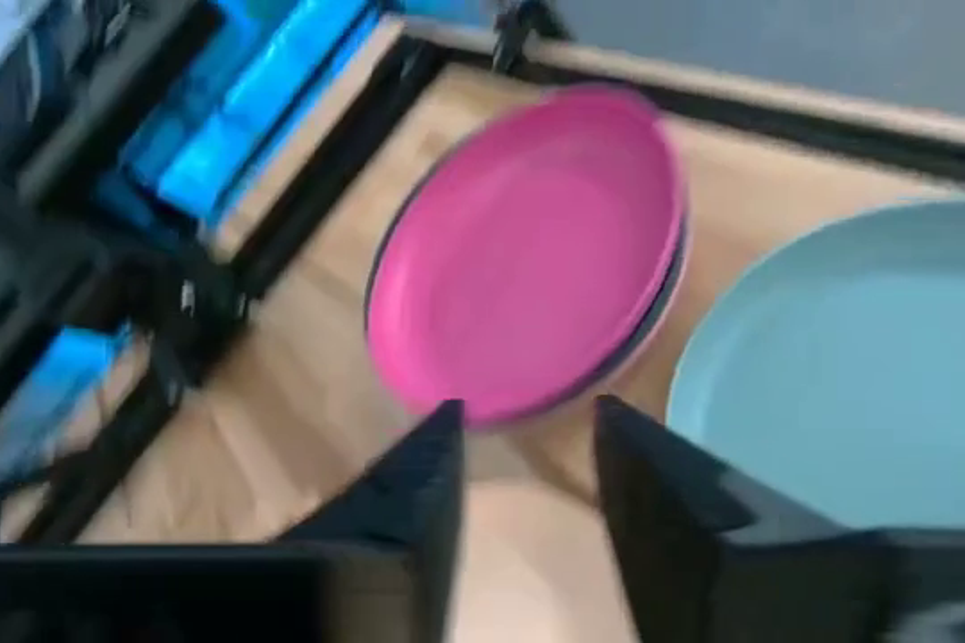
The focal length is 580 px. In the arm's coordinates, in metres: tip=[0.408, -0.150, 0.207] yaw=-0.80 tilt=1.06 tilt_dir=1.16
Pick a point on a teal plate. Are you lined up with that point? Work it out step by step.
Teal plate: pixel (855, 383)
Where the gripper would land if lowered vertically: (729, 557)
Gap right in the image ≈ 0.058 m
Gap up in the image ≈ 0.057 m
Image right, in the arm's axes = (cos(yaw), sin(yaw)) = (cos(-0.80), sin(-0.80)) = (0.697, -0.717)
Image up, in the arm's axes = (-sin(yaw), cos(yaw)) = (0.717, 0.697)
Move = gap right × image right + gap up × image up = 0.058 × (0.697, -0.717) + 0.057 × (0.717, 0.697) = (0.081, -0.002) m
Target = tip + move = (0.408, -0.150) + (0.081, -0.002) = (0.489, -0.152) m
Distance to move = √(0.081² + (-0.002)²) = 0.081 m
Lined up (within 0.02 m)? 0.081 ≥ 0.02, so no
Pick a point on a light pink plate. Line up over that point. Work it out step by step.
Light pink plate: pixel (529, 249)
Where the gripper would land if lowered vertically: (729, 557)
Gap right in the image ≈ -0.067 m
Gap up in the image ≈ 0.167 m
Image right, in the arm's axes = (cos(yaw), sin(yaw)) = (cos(-0.80), sin(-0.80)) = (0.697, -0.717)
Image up, in the arm's axes = (-sin(yaw), cos(yaw)) = (0.717, 0.697)
Move = gap right × image right + gap up × image up = -0.067 × (0.697, -0.717) + 0.167 × (0.717, 0.697) = (0.073, 0.164) m
Target = tip + move = (0.408, -0.150) + (0.073, 0.164) = (0.481, 0.014) m
Distance to move = √(0.073² + 0.164²) = 0.180 m
Lined up before the move (within 0.02 m)? 0.180 ≥ 0.02, so no
